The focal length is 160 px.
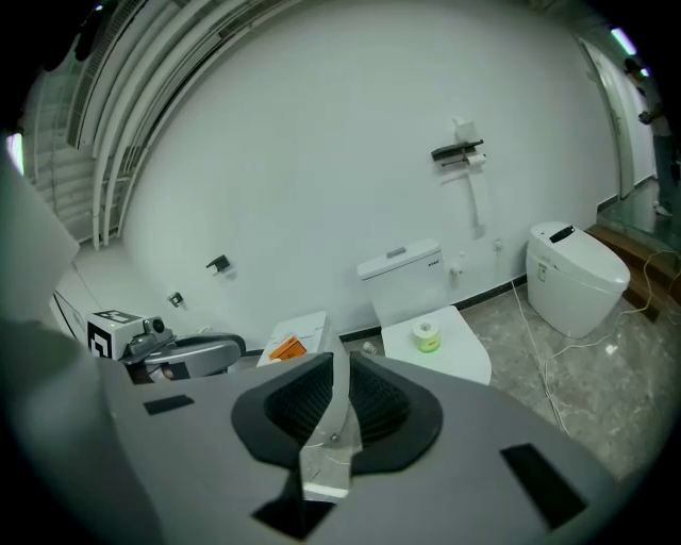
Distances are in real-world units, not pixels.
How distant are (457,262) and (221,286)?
1.86 metres

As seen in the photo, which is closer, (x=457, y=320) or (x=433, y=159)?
(x=457, y=320)

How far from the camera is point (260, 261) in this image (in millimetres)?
1083

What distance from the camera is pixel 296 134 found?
716 mm

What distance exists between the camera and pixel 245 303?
1.28 metres

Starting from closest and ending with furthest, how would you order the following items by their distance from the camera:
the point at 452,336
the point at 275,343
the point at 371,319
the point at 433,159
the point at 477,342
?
the point at 477,342, the point at 452,336, the point at 433,159, the point at 275,343, the point at 371,319

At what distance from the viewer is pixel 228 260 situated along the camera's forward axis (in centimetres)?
112.0

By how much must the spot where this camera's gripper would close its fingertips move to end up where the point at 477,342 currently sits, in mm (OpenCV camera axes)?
(501, 199, 351)

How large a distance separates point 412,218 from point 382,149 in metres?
0.41

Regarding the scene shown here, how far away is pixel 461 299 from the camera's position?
3.330 feet

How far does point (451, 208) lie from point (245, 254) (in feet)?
4.56

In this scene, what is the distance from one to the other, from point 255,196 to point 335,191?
0.51m

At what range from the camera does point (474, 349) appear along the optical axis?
0.44m

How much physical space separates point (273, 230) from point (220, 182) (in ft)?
1.77

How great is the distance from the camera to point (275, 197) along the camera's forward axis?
88.5cm

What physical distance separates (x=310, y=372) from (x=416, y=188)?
0.96 m

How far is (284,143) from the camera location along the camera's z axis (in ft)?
2.43

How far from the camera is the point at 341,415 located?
70.6 centimetres

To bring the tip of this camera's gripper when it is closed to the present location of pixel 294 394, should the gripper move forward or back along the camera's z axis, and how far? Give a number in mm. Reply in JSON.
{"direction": "back", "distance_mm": 40}

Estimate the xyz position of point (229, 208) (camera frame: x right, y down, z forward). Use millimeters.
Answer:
(-781, -452, 943)

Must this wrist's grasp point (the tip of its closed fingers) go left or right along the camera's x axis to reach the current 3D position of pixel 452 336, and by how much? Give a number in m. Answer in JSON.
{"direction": "right", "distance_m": 0.436}

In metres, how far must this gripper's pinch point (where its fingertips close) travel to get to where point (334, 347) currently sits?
0.88

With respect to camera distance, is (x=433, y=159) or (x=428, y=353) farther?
(x=433, y=159)

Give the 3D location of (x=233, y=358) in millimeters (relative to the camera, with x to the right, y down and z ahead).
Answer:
(-112, 88, 137)

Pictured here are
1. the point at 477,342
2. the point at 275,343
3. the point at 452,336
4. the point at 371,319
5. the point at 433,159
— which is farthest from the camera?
the point at 371,319

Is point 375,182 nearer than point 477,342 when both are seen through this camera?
No

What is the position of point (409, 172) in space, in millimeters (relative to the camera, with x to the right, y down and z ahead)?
(360, -535, 743)
